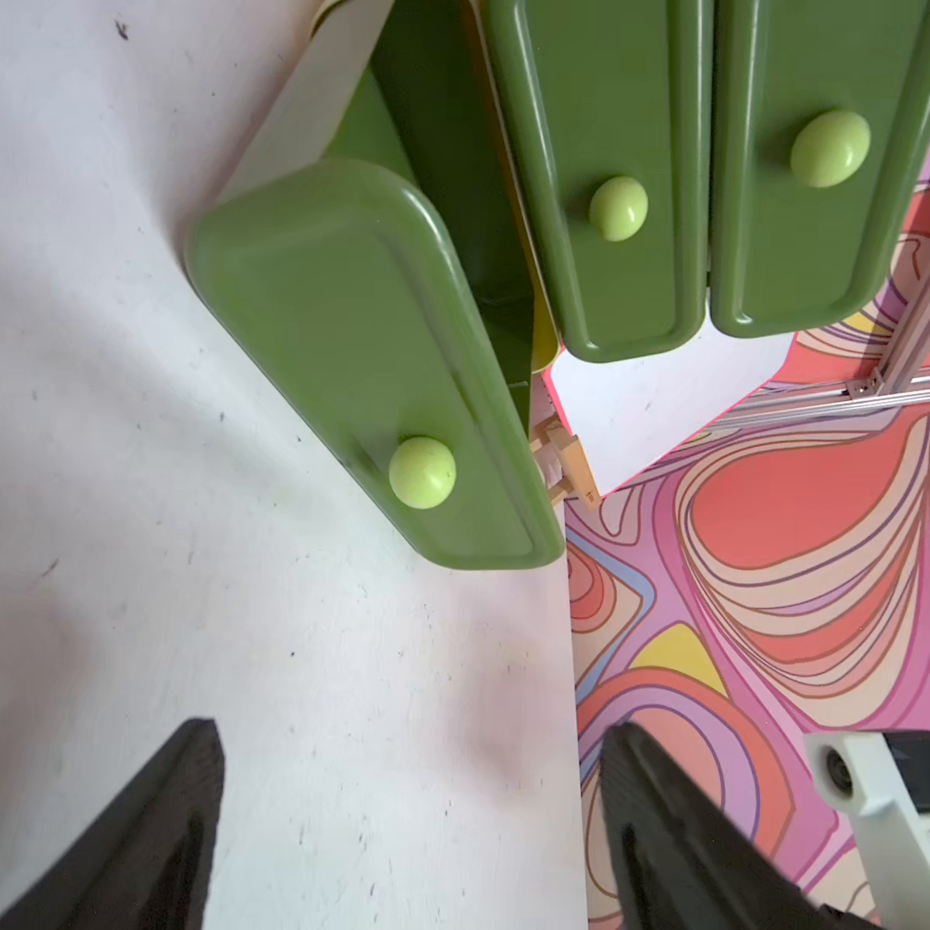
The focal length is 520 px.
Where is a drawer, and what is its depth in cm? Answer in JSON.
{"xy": [807, 56], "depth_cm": 17.8}
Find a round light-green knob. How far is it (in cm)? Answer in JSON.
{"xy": [833, 143], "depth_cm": 18.7}
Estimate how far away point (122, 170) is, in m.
0.128
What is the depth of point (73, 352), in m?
0.110
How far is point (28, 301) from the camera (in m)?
0.103
